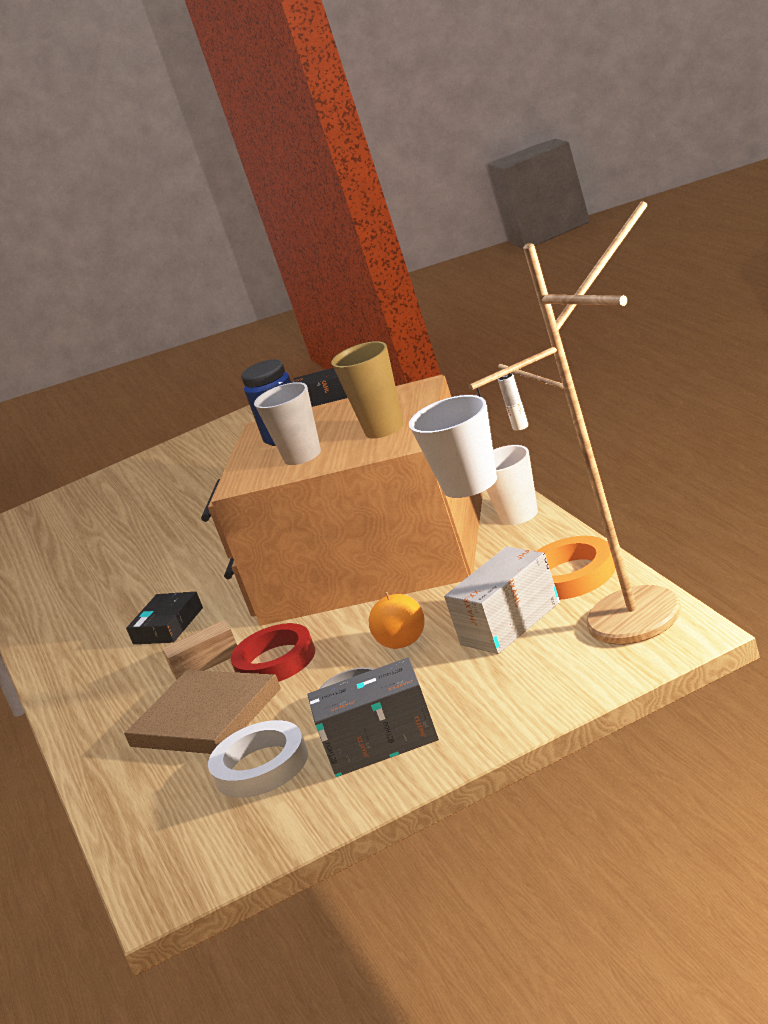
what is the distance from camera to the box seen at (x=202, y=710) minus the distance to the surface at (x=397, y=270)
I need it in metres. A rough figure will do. about -2.0m
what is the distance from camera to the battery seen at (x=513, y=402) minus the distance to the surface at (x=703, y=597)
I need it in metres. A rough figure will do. about -1.2m
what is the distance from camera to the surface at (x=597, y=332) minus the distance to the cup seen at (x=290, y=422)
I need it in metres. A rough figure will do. about 2.3m
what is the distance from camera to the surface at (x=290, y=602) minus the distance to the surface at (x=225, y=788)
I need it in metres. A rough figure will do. about 0.3m
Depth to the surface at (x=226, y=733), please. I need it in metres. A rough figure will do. about 2.0m
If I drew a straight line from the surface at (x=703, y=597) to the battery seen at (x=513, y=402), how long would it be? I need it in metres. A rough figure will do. about 1.3m
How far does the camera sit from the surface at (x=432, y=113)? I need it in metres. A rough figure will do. about 5.3m
